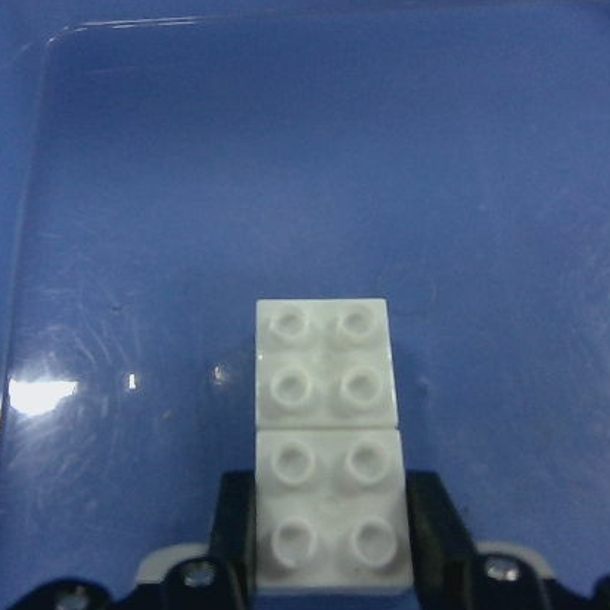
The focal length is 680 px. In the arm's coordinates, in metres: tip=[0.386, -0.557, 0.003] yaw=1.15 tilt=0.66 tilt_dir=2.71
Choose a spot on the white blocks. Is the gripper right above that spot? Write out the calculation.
White blocks: pixel (332, 430)
Where the gripper would land: (330, 517)
Error right in the image ≈ 0.000 m
Error up in the image ≈ 0.014 m
Image right, in the arm's axes = (cos(yaw), sin(yaw)) = (cos(1.15), sin(1.15)) = (0.408, 0.913)
Image up, in the arm's axes = (-sin(yaw), cos(yaw)) = (-0.913, 0.408)
Move = error right × image right + error up × image up = 0.000 × (0.408, 0.913) + 0.014 × (-0.913, 0.408) = (-0.013, 0.006) m
Target = tip + move = (0.386, -0.557) + (-0.013, 0.006) = (0.373, -0.551) m
Length of the move = √((-0.013)² + 0.006²) = 0.014 m
Lined up (within 0.02 m)? 0.014 < 0.02, so yes
